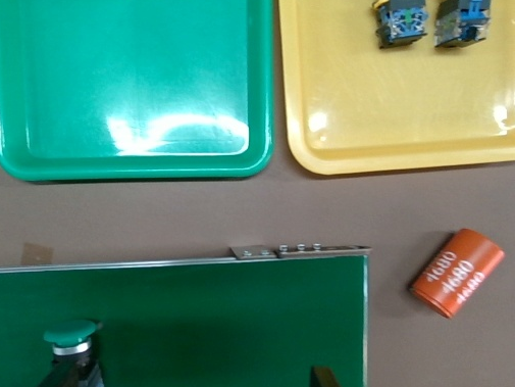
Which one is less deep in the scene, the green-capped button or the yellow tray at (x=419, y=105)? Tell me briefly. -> I'd say the green-capped button.
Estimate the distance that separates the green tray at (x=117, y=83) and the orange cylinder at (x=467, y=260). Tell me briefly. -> Looks like 14.6 in.
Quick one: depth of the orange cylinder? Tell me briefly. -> 14.5 in.
